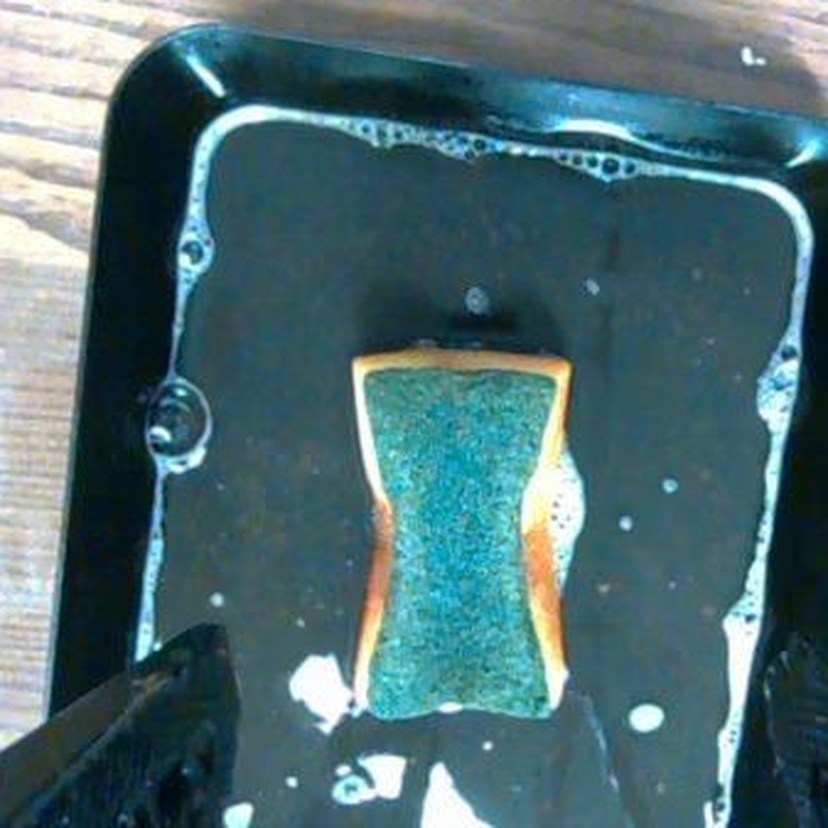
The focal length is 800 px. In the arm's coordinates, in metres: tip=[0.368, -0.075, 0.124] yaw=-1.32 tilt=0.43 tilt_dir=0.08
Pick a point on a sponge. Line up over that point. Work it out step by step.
Sponge: at (460, 411)
Spot straight below the gripper: (470, 515)
Error right in the image ≈ -0.002 m
Error up in the image ≈ 0.025 m
Image right, in the arm's axes = (cos(yaw), sin(yaw)) = (cos(-1.32), sin(-1.32)) = (0.248, -0.969)
Image up, in the arm's axes = (-sin(yaw), cos(yaw)) = (0.969, 0.248)
Move = error right * image right + error up * image up = -0.002 * (0.248, -0.969) + 0.025 * (0.969, 0.248) = (0.024, 0.008) m
Goal = tip + move = (0.368, -0.075) + (0.024, 0.008) = (0.392, -0.067) m
Distance to move = sqrt(0.024^2 + 0.008^2) = 0.025 m
Lined up before the move (within 0.02 m)? 0.025 >= 0.02, so no
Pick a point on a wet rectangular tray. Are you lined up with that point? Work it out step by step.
Wet rectangular tray: at (367, 202)
Spot straight below the gripper: (470, 515)
Error right in the image ≈ -0.027 m
Error up in the image ≈ 0.080 m
Image right, in the arm's axes = (cos(yaw), sin(yaw)) = (cos(-1.32), sin(-1.32)) = (0.248, -0.969)
Image up, in the arm's axes = (-sin(yaw), cos(yaw)) = (0.969, 0.248)
Move = error right * image right + error up * image up = -0.027 * (0.248, -0.969) + 0.080 * (0.969, 0.248) = (0.071, 0.046) m
Goal = tip + move = (0.368, -0.075) + (0.071, 0.046) = (0.439, -0.029) m
Distance to move = sqrt(0.071^2 + 0.046^2) = 0.085 m
Lined up (within 0.02 m)? 0.085 >= 0.02, so no
